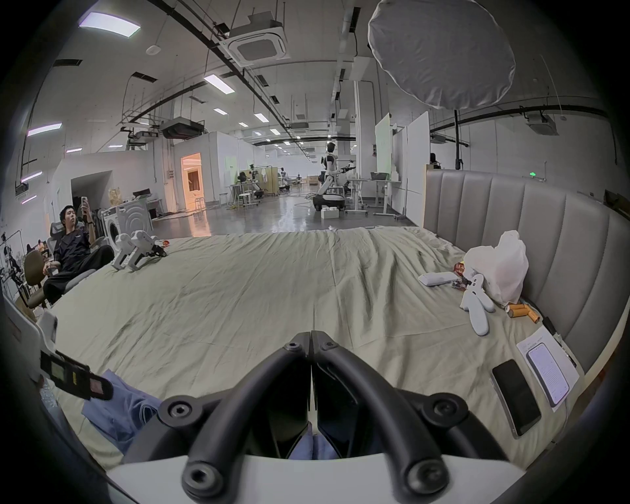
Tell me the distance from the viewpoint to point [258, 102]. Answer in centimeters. 507.2 cm
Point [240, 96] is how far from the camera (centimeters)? 463.5 cm
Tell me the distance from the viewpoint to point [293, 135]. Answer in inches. 246.4 in
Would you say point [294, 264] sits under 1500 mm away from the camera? yes
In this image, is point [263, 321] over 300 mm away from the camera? yes
